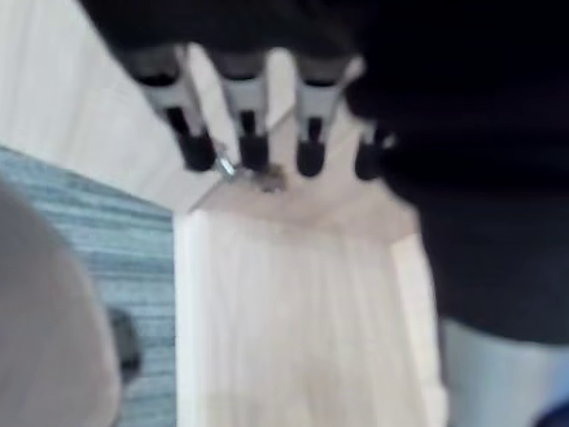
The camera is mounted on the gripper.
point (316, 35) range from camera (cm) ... 6.3
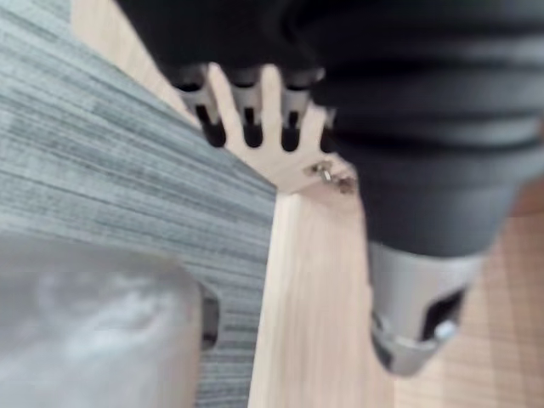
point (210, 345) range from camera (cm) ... 10.1
